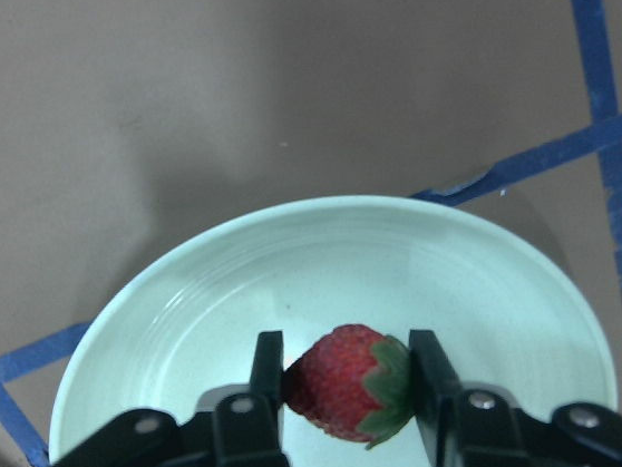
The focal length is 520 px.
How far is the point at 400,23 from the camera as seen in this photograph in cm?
15.9

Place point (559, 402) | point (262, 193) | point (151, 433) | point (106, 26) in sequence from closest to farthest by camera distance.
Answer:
point (151, 433) → point (106, 26) → point (262, 193) → point (559, 402)

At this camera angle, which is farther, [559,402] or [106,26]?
[559,402]

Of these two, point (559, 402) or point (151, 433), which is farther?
point (559, 402)

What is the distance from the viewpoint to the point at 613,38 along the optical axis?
167mm

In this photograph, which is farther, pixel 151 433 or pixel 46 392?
pixel 46 392

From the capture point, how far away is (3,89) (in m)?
0.154

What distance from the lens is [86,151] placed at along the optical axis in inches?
6.38

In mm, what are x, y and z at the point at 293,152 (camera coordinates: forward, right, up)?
(168, -6, 26)

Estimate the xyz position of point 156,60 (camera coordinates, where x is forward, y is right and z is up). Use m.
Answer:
(0.156, -0.046, 0.052)

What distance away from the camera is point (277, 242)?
0.164m

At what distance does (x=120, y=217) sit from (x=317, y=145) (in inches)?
2.68

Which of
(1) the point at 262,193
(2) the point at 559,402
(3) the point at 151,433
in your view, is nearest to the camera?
(3) the point at 151,433

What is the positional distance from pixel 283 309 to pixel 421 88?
0.086 m

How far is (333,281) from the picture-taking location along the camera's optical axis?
178mm

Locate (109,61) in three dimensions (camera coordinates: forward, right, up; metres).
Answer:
(0.154, -0.060, 0.051)

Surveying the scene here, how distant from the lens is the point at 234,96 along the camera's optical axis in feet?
0.528

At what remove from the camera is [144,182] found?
16.7cm

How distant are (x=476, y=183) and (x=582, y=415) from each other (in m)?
0.091

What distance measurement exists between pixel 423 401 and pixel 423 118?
0.088 metres

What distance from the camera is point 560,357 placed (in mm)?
188

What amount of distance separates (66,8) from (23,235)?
0.236 feet

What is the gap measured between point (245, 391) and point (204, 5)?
10.9 centimetres
